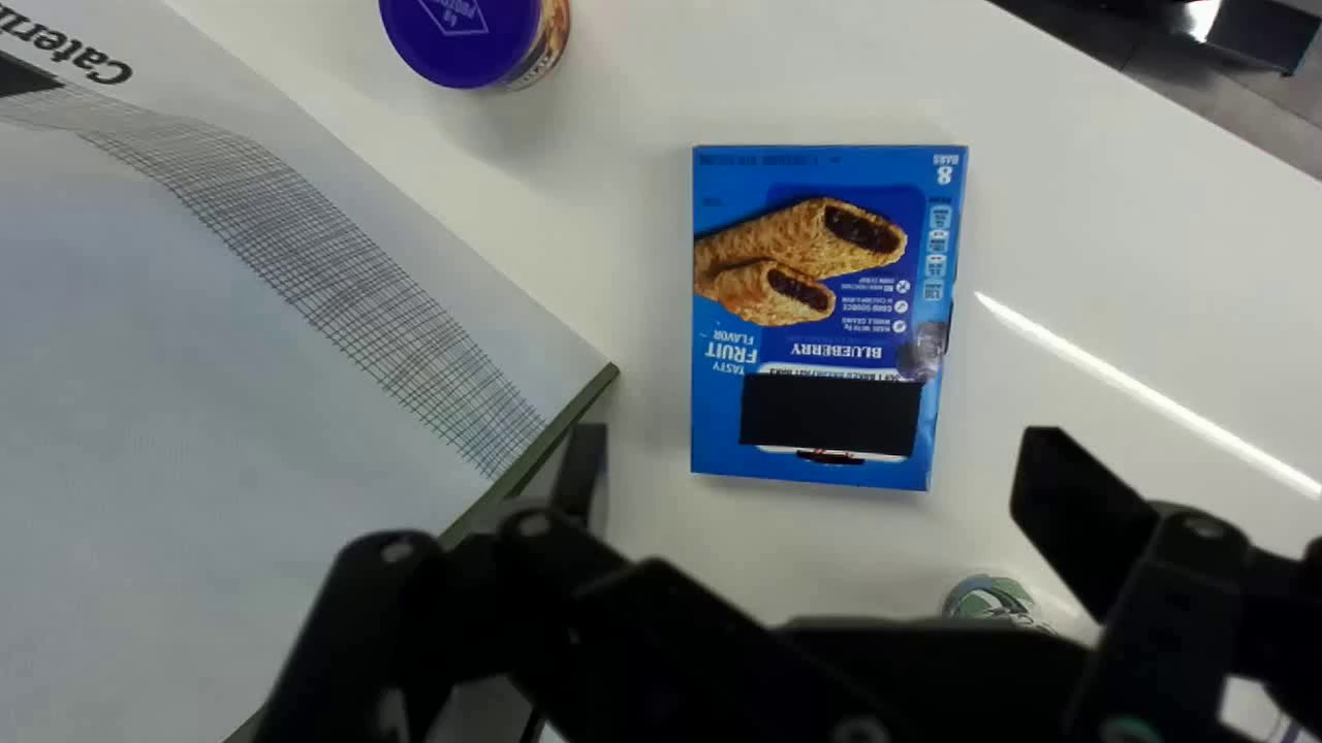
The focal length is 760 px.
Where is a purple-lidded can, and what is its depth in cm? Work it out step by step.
Location: (471, 37)
Edges: (392, 45), (565, 45)
Size in the image = 565 − 392 = 173 px
True size ≈ 9.4 cm
Distance = focal length × true size ÷ size in the image = 760 × 9.4 ÷ 173 = 41.3 cm
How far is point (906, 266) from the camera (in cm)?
41.0
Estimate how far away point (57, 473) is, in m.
0.256
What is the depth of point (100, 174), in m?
0.338
